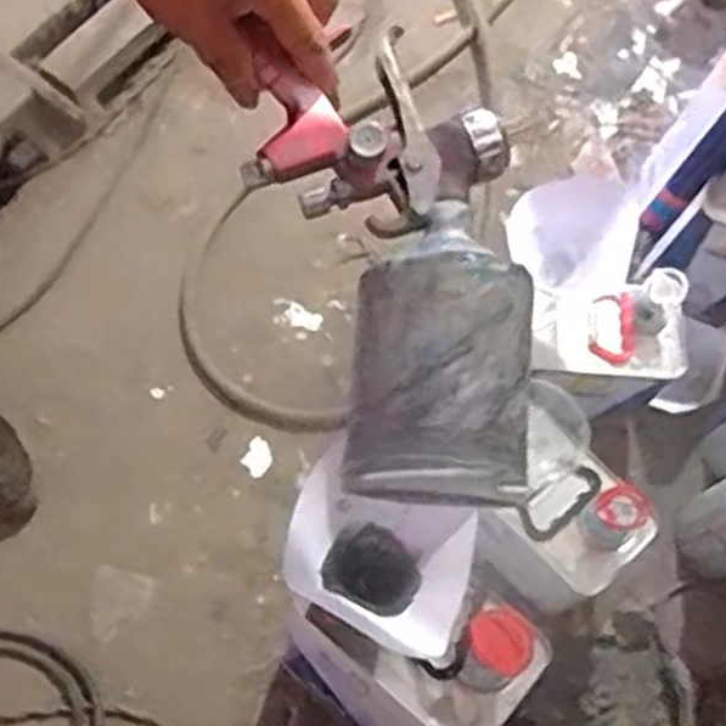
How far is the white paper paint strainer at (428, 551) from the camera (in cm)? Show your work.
Edges: (292, 510), (465, 602)
True span ≈ 12.4 cm
Span in the image = √((465 - 292)² + (602 - 510)²) = 196 px
Focal length ≈ 950 px
Distance = focal length · true span / span in the image = 950 · 12.4 / 196 = 60.1 cm
